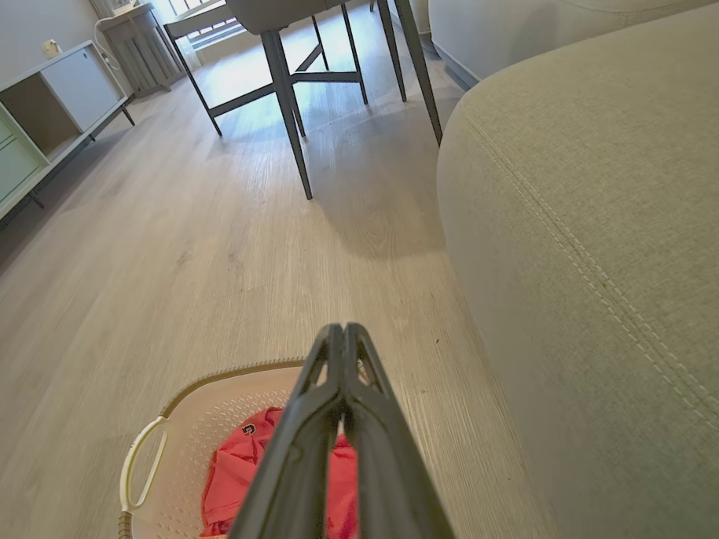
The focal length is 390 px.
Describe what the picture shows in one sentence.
A dark gripper reaches over a pale basket holding red fabric, beside a light upholstered seat, with a chair, a table and a low cabinet further back in the room.
Is the basket @ (208, 417) less than 300 millimeters away from where the picture was taken? Answer yes or no.
No
What distance is the point at (552, 380) from the camera at? Answer in mm.
297 millimeters
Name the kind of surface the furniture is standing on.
The furniture stands on a light wood-look floor.
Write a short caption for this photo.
Gripper above a laundry basket
Tell me the distance from the viewpoint to the point at (100, 200). Answer in mm.
1648 millimeters
In terms of distance to the camera, which is greater: the point at (533, 391) or the point at (139, 38)?
The point at (139, 38)
